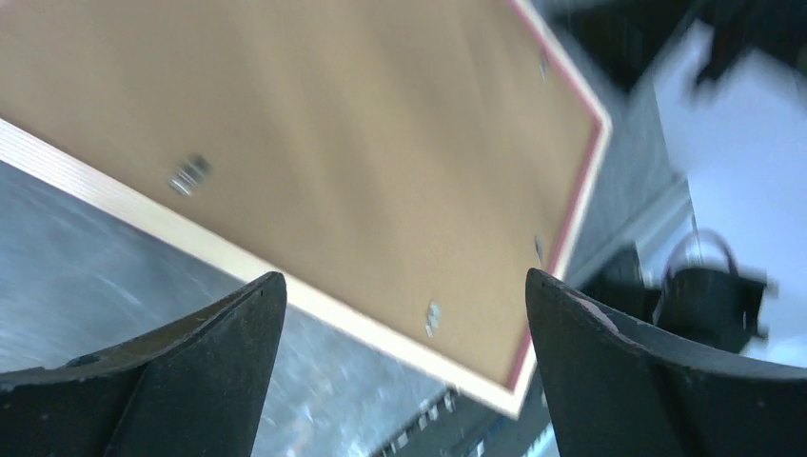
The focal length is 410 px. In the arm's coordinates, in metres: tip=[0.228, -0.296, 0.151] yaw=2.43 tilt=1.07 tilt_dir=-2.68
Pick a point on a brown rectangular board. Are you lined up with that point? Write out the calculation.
Brown rectangular board: at (393, 123)
Going straight down, the gripper lands at: (280, 271)
Error right in the picture ≈ 0.083 m
Error up in the picture ≈ 0.110 m
Picture right, in the arm's axes = (cos(yaw), sin(yaw)) = (cos(2.43), sin(2.43)) = (-0.757, 0.653)
Picture up, in the arm's axes = (-sin(yaw), cos(yaw)) = (-0.653, -0.757)
Move = error right × picture right + error up × picture up = 0.083 × (-0.757, 0.653) + 0.110 × (-0.653, -0.757) = (-0.135, -0.029) m
Goal = tip + move = (0.228, -0.296) + (-0.135, -0.029) = (0.093, -0.325) m
Length of the move = √((-0.135)² + (-0.029)²) = 0.138 m
Lined up (within 0.02 m)? 0.138 ≥ 0.02, so no
